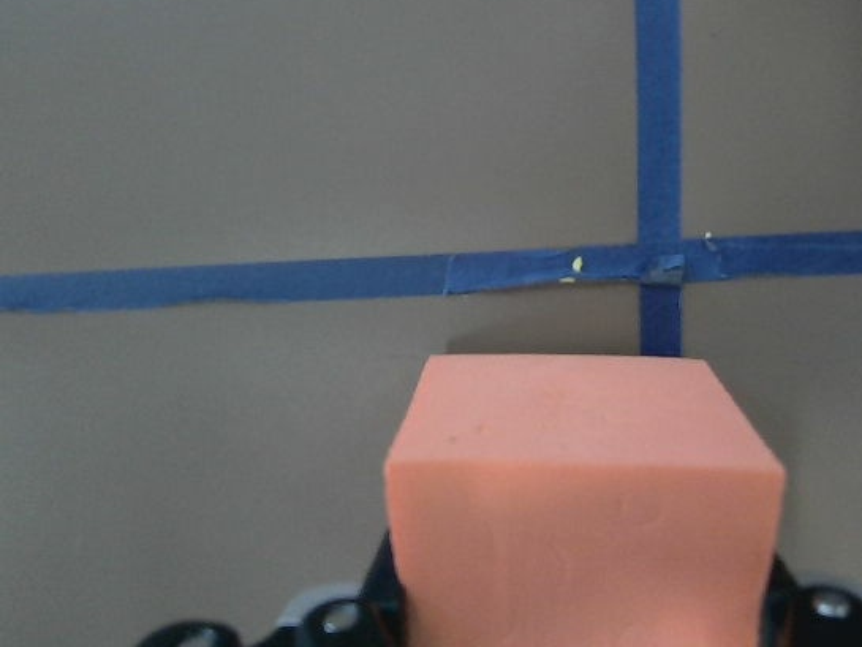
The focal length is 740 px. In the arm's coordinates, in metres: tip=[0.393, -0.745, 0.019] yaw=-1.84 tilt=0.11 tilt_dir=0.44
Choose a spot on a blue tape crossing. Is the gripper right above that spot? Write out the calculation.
Blue tape crossing: at (657, 268)
Spot straight below the gripper: (564, 534)
Offset right in the image ≈ 0.023 m
Offset up in the image ≈ 0.057 m
Image right, in the arm's axes = (cos(yaw), sin(yaw)) = (cos(-1.84), sin(-1.84)) = (-0.266, -0.964)
Image up, in the arm's axes = (-sin(yaw), cos(yaw)) = (0.964, -0.266)
Move = offset right × image right + offset up × image up = 0.023 × (-0.266, -0.964) + 0.057 × (0.964, -0.266) = (0.049, -0.037) m
Target = tip + move = (0.393, -0.745) + (0.049, -0.037) = (0.442, -0.782) m
Distance to move = √(0.049² + (-0.037)²) = 0.061 m
Lined up (within 0.02 m)? 0.061 ≥ 0.02, so no
